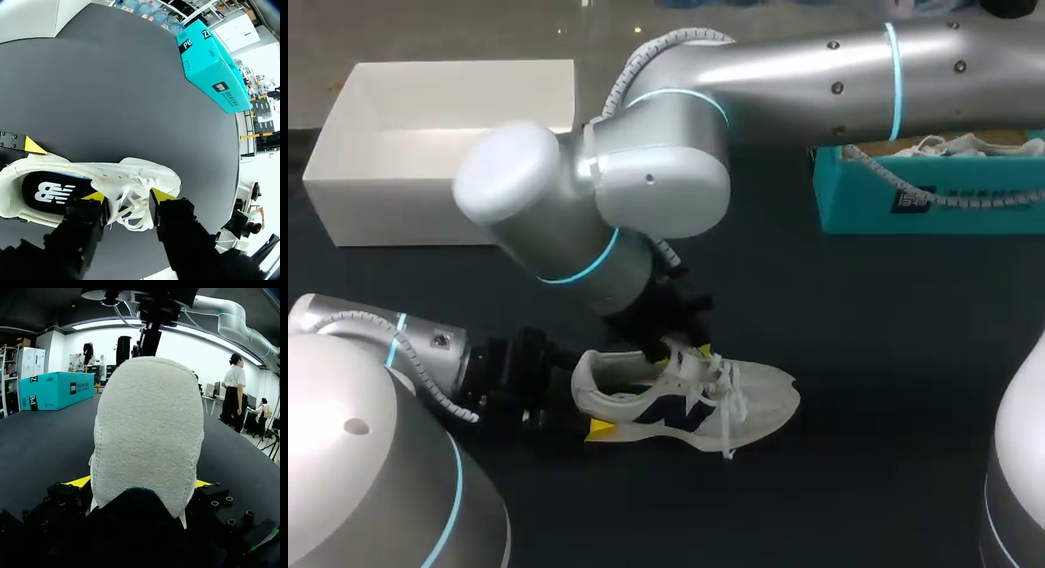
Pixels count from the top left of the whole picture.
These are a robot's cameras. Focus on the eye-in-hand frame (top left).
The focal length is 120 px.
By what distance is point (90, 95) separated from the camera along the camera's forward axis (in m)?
0.201

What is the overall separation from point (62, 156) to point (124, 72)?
0.704 ft

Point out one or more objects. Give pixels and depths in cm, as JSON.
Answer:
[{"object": "dark insole", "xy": [53, 191], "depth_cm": 12.3}]

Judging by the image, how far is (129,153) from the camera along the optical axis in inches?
8.99

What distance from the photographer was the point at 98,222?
6.8 cm

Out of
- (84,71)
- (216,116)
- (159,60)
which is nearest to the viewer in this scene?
(84,71)

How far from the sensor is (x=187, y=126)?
0.326 m

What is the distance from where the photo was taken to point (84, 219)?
63 millimetres

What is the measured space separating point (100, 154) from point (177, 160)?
18.7 cm

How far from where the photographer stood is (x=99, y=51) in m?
0.217

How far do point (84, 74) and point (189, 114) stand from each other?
0.972 ft

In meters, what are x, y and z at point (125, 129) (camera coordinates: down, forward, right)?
(-0.020, 0.230, -0.028)

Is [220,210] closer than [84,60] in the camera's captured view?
No

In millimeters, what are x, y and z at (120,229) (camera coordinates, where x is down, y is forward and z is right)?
(184, 200, -37)

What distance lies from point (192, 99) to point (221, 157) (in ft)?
0.948

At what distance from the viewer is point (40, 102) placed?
0.152 metres

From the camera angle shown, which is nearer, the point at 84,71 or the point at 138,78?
the point at 84,71

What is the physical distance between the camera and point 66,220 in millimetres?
58
